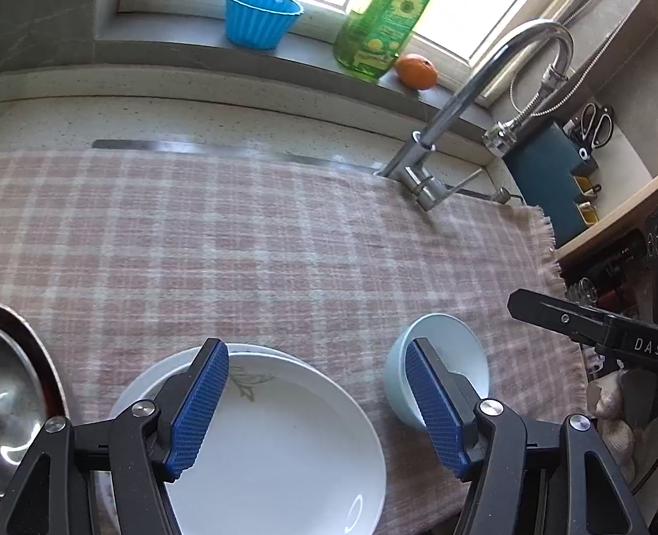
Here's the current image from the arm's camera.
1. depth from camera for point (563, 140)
50.7 cm
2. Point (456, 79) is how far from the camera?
60.7 cm
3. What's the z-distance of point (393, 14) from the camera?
34.0 cm
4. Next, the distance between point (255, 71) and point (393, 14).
21.1 cm
